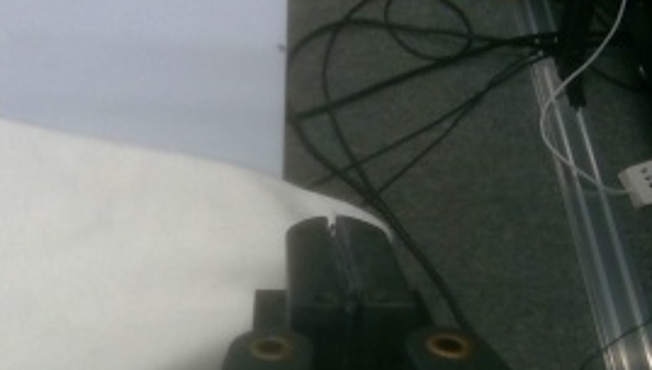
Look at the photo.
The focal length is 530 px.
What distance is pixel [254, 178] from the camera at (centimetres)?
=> approximately 13.7 cm
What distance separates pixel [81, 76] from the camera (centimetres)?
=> approximately 14.6 cm
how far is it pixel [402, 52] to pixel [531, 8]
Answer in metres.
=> approximately 0.326 m
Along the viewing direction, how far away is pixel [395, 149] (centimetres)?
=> approximately 97.2 cm
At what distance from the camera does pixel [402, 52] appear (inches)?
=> approximately 42.8 in
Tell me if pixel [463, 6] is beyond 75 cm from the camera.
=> yes
